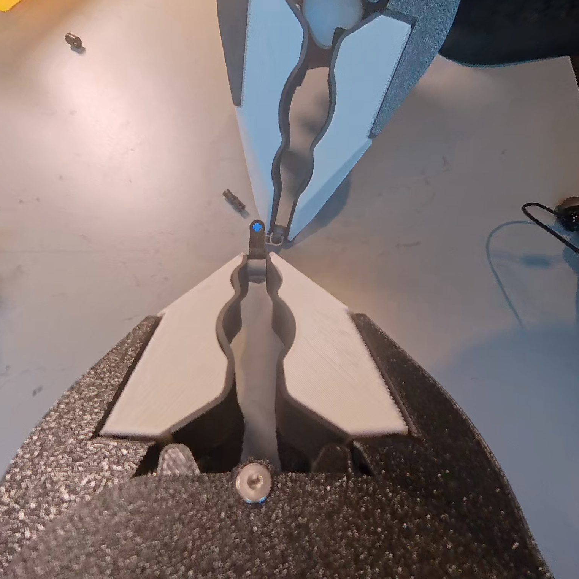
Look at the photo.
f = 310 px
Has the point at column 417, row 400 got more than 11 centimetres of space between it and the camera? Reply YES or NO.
NO.

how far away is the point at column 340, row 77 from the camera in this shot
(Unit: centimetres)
The depth is 13 centimetres.

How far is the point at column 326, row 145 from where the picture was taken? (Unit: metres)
I'd say 0.14 metres.

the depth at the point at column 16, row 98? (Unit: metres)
Depth: 0.20 metres.

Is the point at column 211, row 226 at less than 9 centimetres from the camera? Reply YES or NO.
NO.

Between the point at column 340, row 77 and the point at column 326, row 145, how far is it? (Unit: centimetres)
It comes to 3 centimetres.

